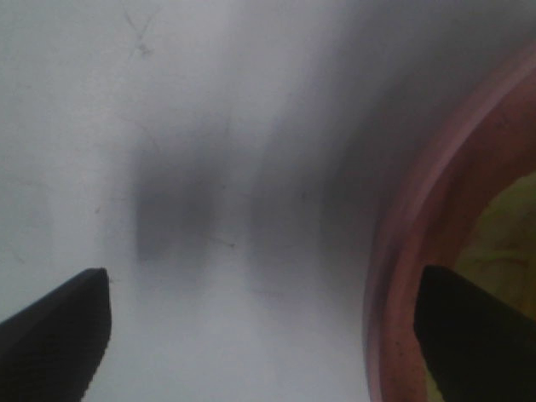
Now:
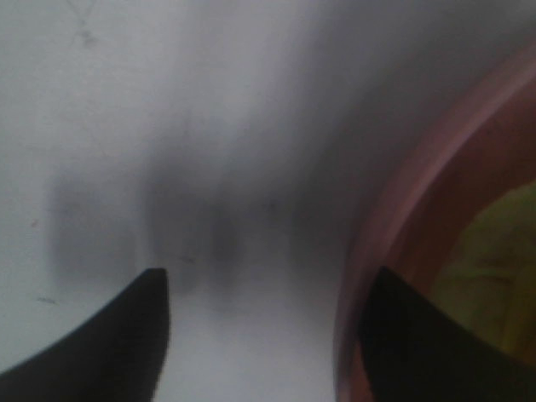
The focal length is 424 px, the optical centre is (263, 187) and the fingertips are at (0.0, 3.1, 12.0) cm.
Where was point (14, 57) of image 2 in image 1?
[83, 67]
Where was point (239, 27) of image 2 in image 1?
[272, 36]
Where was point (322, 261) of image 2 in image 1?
[349, 245]
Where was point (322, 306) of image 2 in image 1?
[350, 287]
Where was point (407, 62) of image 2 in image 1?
[422, 63]
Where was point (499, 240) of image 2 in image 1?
[513, 221]
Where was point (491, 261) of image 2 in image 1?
[505, 244]
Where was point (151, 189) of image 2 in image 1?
[197, 180]
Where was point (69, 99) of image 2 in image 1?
[128, 102]
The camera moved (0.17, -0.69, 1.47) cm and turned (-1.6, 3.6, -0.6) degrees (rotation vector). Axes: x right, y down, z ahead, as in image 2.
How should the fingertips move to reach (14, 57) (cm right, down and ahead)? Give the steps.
Match in image 1: (83, 67)
Lens distortion: small
Without the rotation = (83, 67) rotated by (1.6, -3.6, 0.6) degrees = (50, 48)
Disparity in x = 50 - 14 = 36 px
Pixels from centre = 50 - 263 = -213 px
Depth = (focal length × move right - pixels from centre × move ahead) / disparity = (424 × 0.17 - (-213) × 1.47) / 36 = (72.08 - (-313.11)) / 36 = 385.19 / 36 = 10.7 cm
Right of the camera = (x - centre x) × depth / focal length = (14 - 263) × 10.7 / 424 = -6.3 cm
Down from the camera = (y - centre y) × depth / focal length = (57 - 187) × 10.7 / 424 = -3.3 cm
From the fingertips = (right, down, depth) - fingertips = (-6.3, -3.3, 10.7) - (0.0, 3.1, 12.0) = (-6.3, -6.4, -1.3) cm
Between the fingers? no
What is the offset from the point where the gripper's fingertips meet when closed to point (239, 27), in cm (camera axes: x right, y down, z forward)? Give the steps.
Match in image 1: (272, 36)
Lens distortion: small
Without the rotation = (272, 36) rotated by (1.6, -3.6, 0.6) degrees = (247, 22)
Disparity in x = 247 - 239 = 8 px, too small to triangulate
Depth ≈ 11.1 cm
Right of the camera = (x - centre x) × depth / focal length = (239 - 263) × 11.1 / 424 = -0.6 cm
Down from the camera = (y - centre y) × depth / focal length = (27 - 187) × 11.1 / 424 = -4.2 cm
From the fingertips = (right, down, depth) - fingertips = (-0.6, -4.2, 11.1) - (0.0, 3.1, 12.0) = (-0.6, -7.3, -0.9) cm
Between the fingers? no
